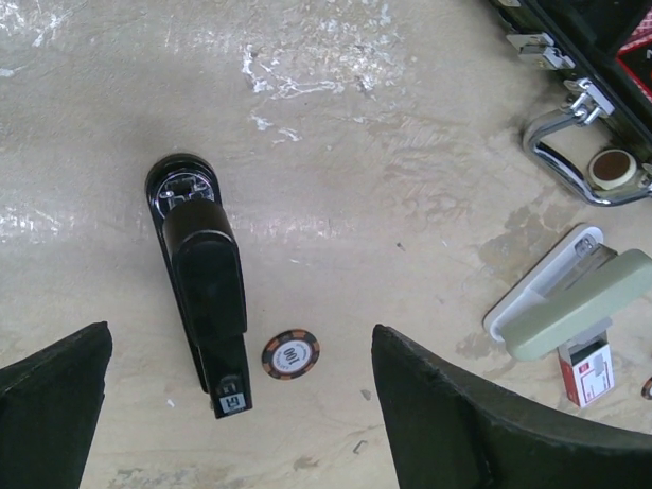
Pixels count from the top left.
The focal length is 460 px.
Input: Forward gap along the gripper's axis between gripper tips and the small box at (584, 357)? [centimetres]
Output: around 11.0 centimeters
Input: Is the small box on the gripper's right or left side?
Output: right
